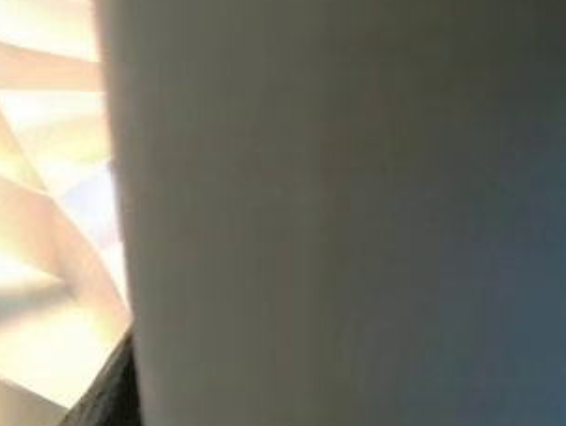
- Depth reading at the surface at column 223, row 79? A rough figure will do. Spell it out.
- Five centimetres.
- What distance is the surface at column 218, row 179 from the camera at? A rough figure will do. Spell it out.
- Five centimetres.
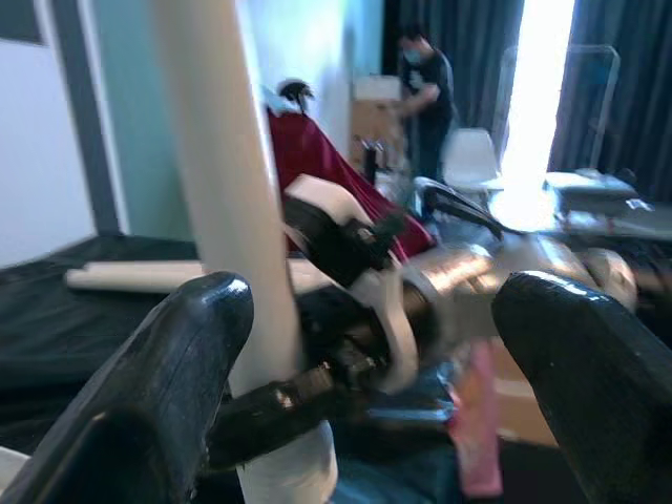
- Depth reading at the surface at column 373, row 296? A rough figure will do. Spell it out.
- Nineteen centimetres.
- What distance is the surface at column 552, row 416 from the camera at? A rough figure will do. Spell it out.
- Eight centimetres.
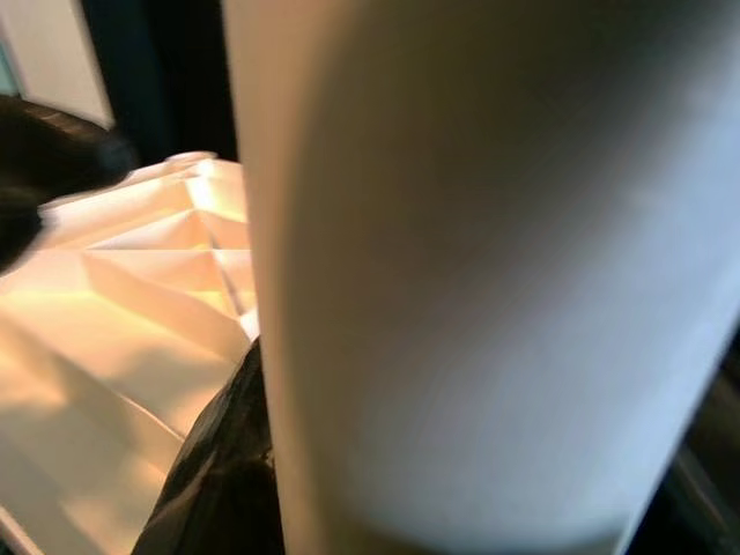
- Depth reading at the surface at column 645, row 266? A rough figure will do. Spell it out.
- Five centimetres.
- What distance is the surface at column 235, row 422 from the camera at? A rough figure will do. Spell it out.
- Six centimetres.
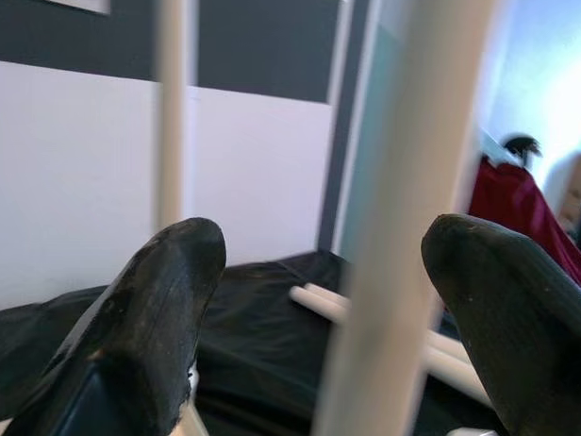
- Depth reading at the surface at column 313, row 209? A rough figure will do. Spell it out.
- Ninety-one centimetres.
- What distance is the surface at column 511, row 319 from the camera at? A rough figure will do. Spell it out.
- Seven centimetres.
